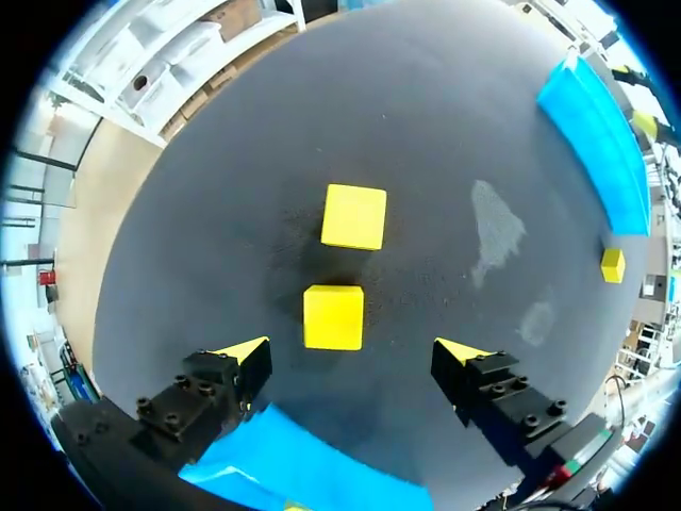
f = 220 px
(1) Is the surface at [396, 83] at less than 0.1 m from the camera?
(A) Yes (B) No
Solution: B
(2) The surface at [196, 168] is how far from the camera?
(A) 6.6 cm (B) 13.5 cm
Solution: B
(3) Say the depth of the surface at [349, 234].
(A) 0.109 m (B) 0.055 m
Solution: A
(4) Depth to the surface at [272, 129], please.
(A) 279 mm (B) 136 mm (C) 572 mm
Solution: B
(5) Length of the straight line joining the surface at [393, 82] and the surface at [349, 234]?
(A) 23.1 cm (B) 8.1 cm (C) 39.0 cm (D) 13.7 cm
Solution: D
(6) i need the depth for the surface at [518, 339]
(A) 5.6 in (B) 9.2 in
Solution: A
